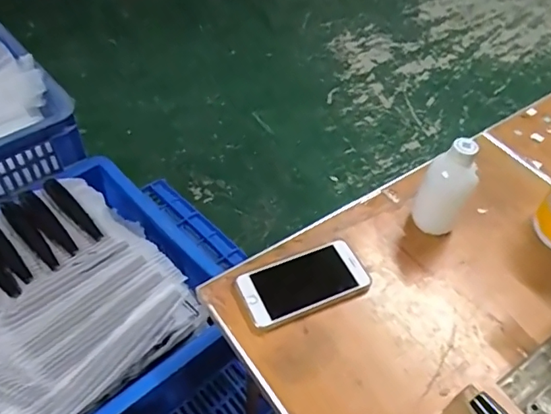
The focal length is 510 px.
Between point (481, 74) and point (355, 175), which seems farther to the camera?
point (481, 74)

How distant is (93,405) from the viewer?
0.620 m

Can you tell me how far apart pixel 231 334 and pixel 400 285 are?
0.226 meters

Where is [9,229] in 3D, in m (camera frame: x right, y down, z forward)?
(-0.383, 0.033, 0.741)

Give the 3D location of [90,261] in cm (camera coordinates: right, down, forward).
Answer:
(-25.3, 7.4, 70.3)

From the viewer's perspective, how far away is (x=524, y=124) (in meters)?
0.890

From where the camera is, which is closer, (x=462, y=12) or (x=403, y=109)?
(x=403, y=109)

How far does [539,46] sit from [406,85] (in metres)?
0.749

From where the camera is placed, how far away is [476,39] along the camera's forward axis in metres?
2.394

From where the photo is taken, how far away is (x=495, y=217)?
2.420 ft

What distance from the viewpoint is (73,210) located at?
30.80 inches

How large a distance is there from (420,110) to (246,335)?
162.8 cm

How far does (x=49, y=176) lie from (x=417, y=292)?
628 millimetres

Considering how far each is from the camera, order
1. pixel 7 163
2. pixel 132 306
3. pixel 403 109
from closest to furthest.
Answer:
pixel 132 306, pixel 7 163, pixel 403 109

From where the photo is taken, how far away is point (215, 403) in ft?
3.895

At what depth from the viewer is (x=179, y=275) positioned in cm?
69.4

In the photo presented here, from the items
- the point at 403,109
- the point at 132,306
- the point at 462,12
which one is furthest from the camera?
the point at 462,12

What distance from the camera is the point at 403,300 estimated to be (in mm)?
641

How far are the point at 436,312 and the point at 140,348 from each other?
37.3cm

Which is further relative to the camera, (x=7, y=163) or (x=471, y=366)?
(x=7, y=163)

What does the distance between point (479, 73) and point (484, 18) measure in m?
0.523

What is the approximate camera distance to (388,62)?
7.312 feet

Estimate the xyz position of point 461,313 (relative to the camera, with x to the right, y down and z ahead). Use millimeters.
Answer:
(229, 131, 632)
